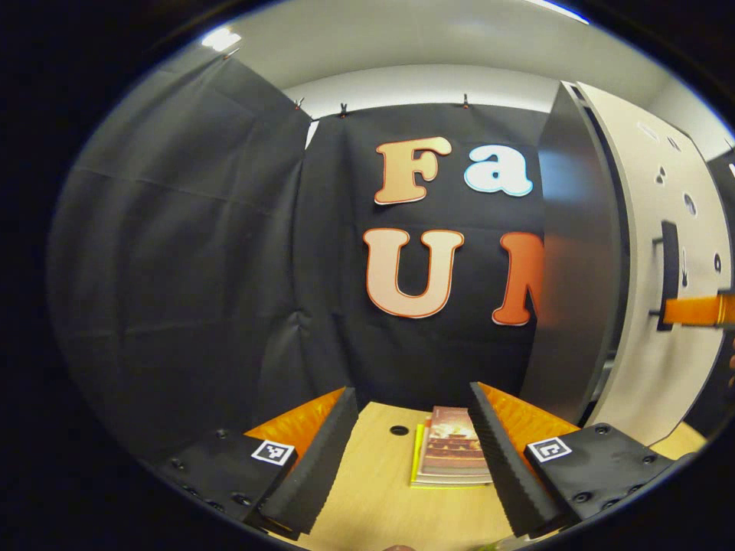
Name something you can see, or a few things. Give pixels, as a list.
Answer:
- wooden table (372, 498)
- pale cabinet door (667, 252)

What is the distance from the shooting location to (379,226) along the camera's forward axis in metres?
0.790

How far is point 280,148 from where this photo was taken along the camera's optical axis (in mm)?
725

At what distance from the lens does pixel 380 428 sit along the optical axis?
0.589 meters

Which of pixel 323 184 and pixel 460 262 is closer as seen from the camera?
pixel 460 262

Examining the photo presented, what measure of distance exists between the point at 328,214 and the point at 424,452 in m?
0.837

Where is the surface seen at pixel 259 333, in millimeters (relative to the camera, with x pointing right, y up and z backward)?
(-348, -201, -700)

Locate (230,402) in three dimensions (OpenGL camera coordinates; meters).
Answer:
(-0.436, -0.421, -0.558)

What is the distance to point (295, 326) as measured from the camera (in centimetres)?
82.0

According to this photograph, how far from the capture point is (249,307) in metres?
0.674

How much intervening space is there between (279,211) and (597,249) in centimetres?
85.0

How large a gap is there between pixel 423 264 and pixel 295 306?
467 millimetres

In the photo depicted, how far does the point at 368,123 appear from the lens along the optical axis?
0.842 meters

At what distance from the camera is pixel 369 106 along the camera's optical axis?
897 mm

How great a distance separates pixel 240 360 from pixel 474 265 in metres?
0.770

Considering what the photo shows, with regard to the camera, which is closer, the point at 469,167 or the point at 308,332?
the point at 469,167

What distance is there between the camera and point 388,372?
777 millimetres

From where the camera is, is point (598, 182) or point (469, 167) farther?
point (469, 167)
